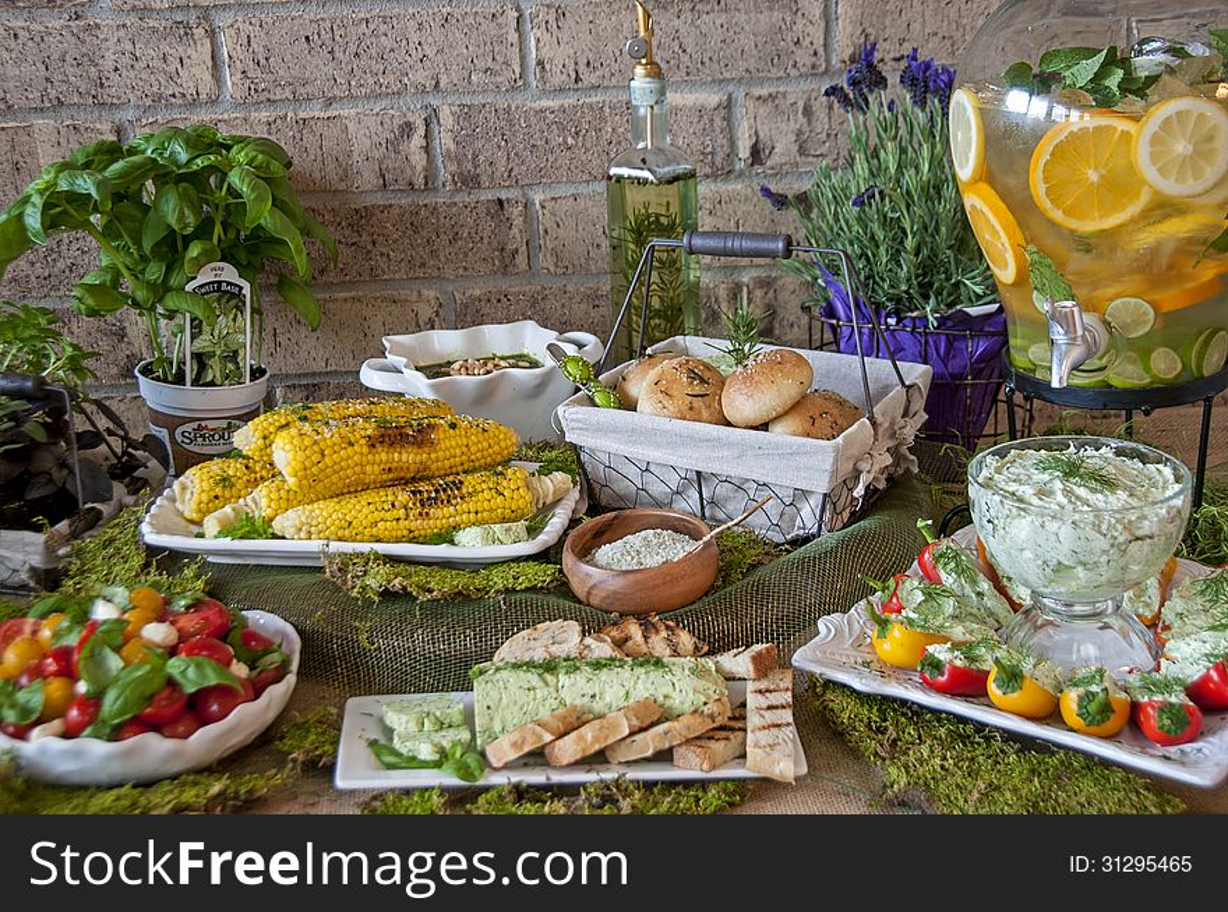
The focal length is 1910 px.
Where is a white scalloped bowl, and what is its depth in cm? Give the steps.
Pixel: (487, 389)
Endpoints: (362, 367), (596, 359)
Size in pixels = sqrt((596 - 362)**2 + (367 - 359)**2) = 234 px
Physical size ~ 22.7 cm
Depth = focal length * physical size / size in pixels = 1910 * 22.7 / 234 = 185.3 cm
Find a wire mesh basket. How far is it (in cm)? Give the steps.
Pixel: (743, 452)
Endpoints: (572, 444), (921, 419)
Size in pixels = sqrt((921 - 572)**2 + (444 - 419)**2) = 350 px
Physical size ~ 30.1 cm
Depth = focal length * physical size / size in pixels = 1910 * 30.1 / 350 = 164.3 cm
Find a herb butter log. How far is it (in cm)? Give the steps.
Pixel: (588, 689)
Endpoints: (473, 697), (722, 678)
Size in pixels = sqrt((722 - 473)**2 + (697 - 678)**2) = 250 px
Physical size ~ 18.0 cm
Depth = focal length * physical size / size in pixels = 1910 * 18.0 / 250 = 137.5 cm
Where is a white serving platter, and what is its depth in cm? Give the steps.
Pixel: (522, 769)
Endpoints: (338, 752), (803, 769)
Size in pixels = sqrt((803 - 338)**2 + (769 - 752)**2) = 465 px
Physical size ~ 32.5 cm
Depth = focal length * physical size / size in pixels = 1910 * 32.5 / 465 = 133.5 cm
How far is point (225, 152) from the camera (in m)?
1.840
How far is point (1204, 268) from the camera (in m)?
1.496
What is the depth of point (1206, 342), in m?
1.522
